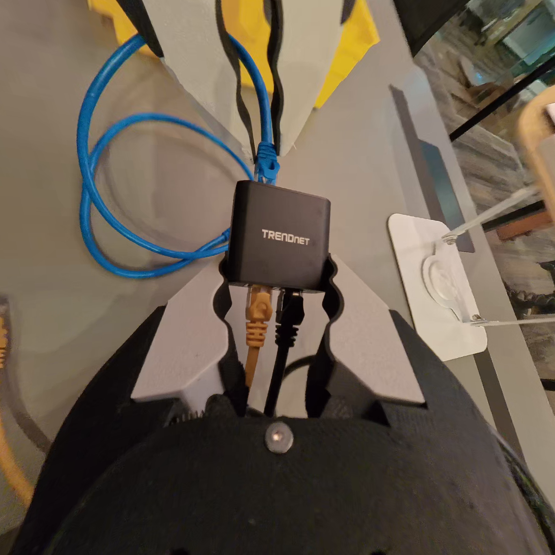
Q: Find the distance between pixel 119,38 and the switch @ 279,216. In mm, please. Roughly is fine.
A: 296 millimeters
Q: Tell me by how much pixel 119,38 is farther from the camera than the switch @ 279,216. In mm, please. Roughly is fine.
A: 122 millimeters
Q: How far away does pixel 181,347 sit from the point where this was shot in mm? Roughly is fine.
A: 74 millimeters
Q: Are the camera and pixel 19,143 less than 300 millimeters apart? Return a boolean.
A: True
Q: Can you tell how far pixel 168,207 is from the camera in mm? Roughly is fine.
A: 222 millimeters
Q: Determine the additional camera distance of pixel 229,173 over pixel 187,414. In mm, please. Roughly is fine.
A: 198 millimeters
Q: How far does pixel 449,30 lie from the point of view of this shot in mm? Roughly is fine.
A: 3427 millimeters
